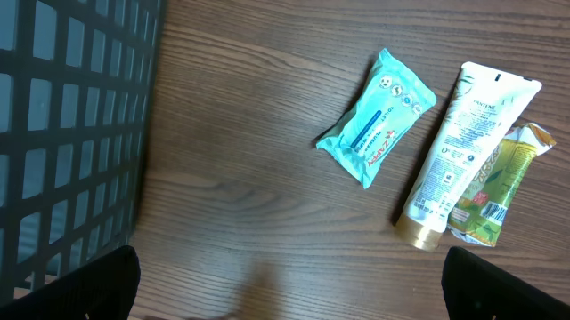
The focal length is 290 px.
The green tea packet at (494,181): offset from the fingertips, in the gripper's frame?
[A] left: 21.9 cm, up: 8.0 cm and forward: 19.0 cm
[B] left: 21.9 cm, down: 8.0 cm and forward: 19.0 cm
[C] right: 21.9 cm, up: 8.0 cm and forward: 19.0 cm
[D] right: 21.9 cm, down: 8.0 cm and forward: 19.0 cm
D
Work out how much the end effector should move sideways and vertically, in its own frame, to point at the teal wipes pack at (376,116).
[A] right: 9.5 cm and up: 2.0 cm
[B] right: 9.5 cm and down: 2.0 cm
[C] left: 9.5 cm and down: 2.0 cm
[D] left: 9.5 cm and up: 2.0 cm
B
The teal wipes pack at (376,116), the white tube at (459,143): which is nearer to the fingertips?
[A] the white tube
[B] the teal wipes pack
B
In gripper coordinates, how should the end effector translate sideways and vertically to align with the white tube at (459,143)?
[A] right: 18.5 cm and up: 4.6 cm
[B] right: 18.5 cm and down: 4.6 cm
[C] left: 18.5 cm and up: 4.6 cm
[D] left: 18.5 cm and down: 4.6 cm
B
